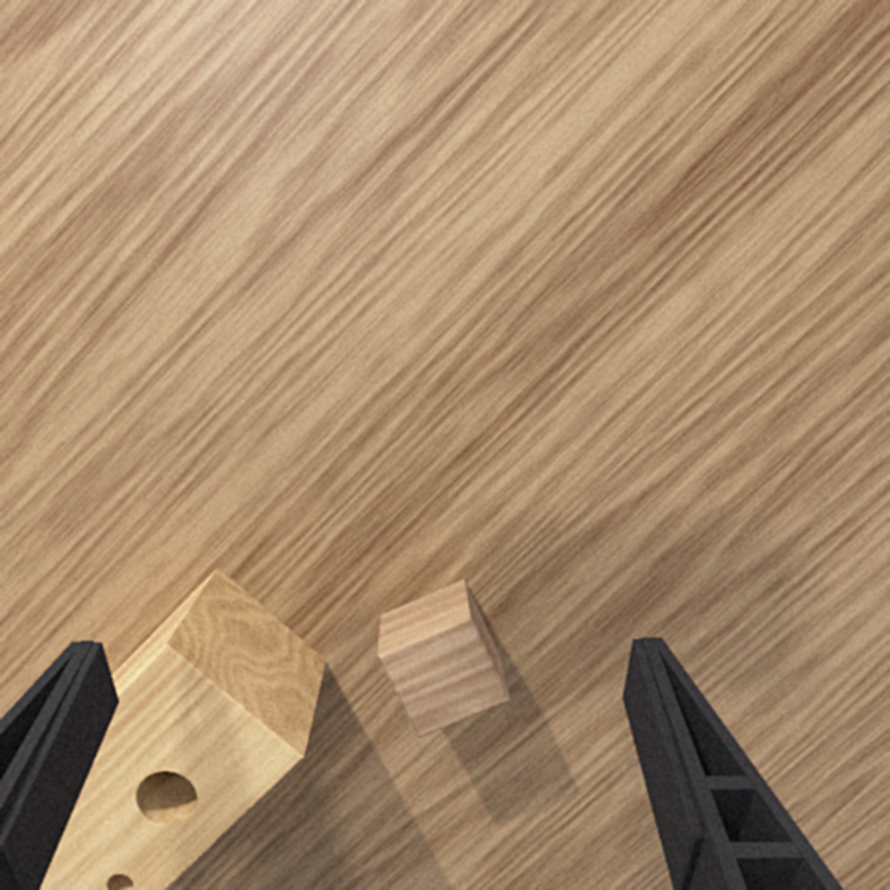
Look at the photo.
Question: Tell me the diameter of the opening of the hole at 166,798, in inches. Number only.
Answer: 0.5

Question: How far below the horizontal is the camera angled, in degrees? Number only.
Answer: 78

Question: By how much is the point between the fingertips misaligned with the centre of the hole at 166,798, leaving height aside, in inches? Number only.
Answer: 2.7

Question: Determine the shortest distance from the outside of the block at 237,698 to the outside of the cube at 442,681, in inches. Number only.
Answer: 0.8

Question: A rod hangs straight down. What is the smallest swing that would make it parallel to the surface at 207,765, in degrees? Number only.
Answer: 90

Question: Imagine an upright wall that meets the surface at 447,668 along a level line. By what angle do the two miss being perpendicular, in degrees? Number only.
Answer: 0

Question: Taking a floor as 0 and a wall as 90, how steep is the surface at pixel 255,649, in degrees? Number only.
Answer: 90

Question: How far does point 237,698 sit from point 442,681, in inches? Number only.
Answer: 2.0

